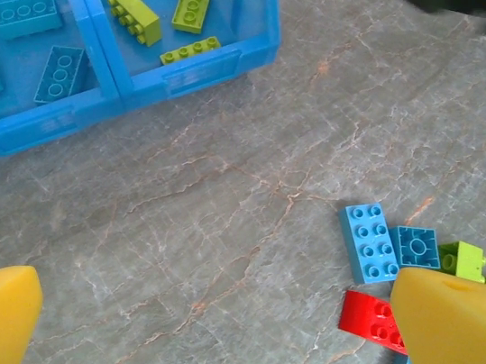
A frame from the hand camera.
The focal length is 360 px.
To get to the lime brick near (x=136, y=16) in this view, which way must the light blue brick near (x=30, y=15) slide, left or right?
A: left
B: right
B
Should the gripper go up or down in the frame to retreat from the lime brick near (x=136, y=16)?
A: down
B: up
A
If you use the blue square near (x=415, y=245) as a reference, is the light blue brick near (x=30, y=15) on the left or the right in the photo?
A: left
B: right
A
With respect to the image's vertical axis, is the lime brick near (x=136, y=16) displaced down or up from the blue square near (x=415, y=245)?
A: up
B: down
A
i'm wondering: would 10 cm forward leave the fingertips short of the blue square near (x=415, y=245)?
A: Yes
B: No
A
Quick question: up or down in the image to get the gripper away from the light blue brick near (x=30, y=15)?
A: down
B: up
A
